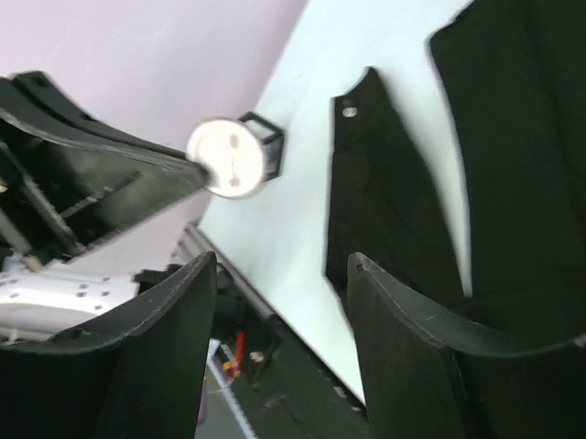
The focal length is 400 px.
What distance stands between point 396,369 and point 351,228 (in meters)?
0.36

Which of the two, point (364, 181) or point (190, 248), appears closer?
point (364, 181)

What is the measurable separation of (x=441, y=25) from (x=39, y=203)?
0.45 metres

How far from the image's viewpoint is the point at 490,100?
373mm

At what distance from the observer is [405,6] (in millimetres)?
515

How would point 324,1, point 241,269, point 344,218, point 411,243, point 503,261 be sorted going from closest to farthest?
1. point 503,261
2. point 411,243
3. point 344,218
4. point 241,269
5. point 324,1

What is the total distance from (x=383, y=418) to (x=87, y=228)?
0.18 metres

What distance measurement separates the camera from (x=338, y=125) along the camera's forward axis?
516 millimetres

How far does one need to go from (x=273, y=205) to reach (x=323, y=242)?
139 millimetres

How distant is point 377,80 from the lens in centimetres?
47.9

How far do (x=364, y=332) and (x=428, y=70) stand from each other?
1.321 ft

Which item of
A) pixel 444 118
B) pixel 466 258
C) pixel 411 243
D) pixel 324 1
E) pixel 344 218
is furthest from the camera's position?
pixel 324 1

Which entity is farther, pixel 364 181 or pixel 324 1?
pixel 324 1

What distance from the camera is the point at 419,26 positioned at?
0.48 m

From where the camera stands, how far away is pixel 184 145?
0.75m

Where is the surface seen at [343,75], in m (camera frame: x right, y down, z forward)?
(0.072, -0.206, 0.572)

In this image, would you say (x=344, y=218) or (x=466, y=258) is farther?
(x=344, y=218)

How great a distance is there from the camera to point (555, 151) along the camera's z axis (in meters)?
0.31

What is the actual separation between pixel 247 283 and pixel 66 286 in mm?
234

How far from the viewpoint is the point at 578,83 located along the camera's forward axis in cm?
31.8

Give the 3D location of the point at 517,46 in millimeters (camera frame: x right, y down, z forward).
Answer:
(209, -161, 371)

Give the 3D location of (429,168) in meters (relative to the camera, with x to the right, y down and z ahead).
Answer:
(0.135, -0.051, 0.399)

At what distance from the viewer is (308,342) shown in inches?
17.79
